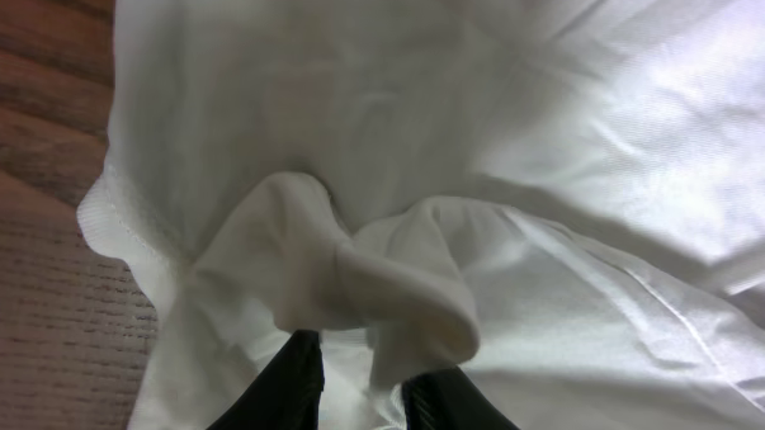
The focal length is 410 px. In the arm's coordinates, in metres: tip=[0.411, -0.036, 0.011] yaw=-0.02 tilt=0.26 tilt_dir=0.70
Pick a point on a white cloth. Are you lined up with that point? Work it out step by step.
White cloth: at (467, 94)
Spot straight below the gripper: (354, 333)
Error right in the picture ≈ 0.031 m
Error up in the picture ≈ 0.056 m
Picture right, in the arm's axes = (cos(yaw), sin(yaw)) = (cos(-0.02), sin(-0.02)) = (1.000, -0.020)
Picture up, in the arm's axes = (-sin(yaw), cos(yaw)) = (0.020, 1.000)
Move = error right * picture right + error up * picture up = 0.031 * (1.000, -0.020) + 0.056 * (0.020, 1.000) = (0.032, 0.055) m
New position = tip + move = (0.411, -0.036) + (0.032, 0.055) = (0.443, 0.019) m
Length of the move = sqrt(0.032^2 + 0.055^2) = 0.064 m
Lined up (within 0.02 m)? 0.064 >= 0.02, so no
